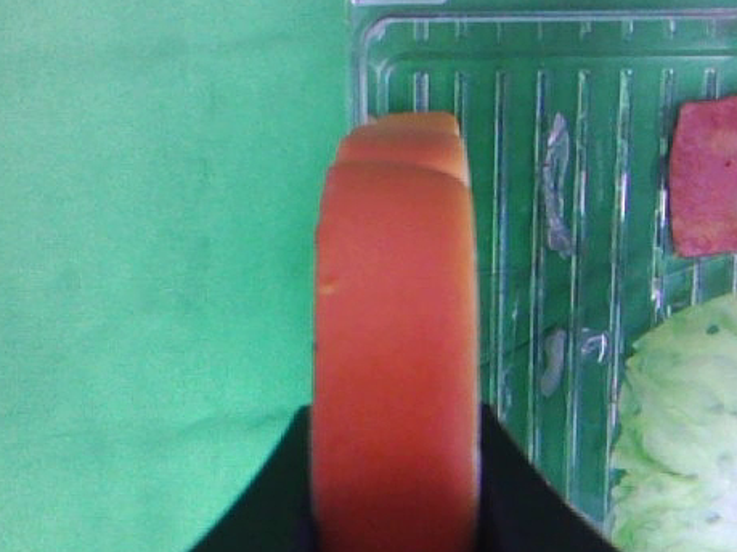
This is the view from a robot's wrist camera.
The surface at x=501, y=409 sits 23 cm from the camera.
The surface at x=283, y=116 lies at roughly 21 cm from the camera.
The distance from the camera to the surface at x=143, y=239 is 22 cm.
